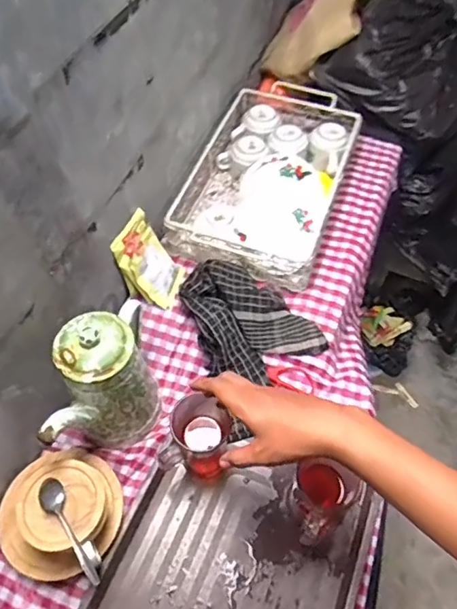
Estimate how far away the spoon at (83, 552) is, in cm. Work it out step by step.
Opposite edges: (44, 482), (99, 584)
True size across the view ≈ 13.3 cm
Size in pixels = √((99 − 44)² + (584 − 482)²) = 116 px
Focal length ≈ 490 px
Depth = focal length × true size / size in pixels = 490 × 13.3 / 116 = 56.2 cm
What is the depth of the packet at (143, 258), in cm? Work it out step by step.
Opposite edges: (121, 230), (174, 304)
True size across the view ≈ 14.8 cm
Size in pixels = √((174 − 121)² + (304 − 230)²) = 91 px
Depth = focal length × true size / size in pixels = 490 × 14.8 / 91 = 79.7 cm
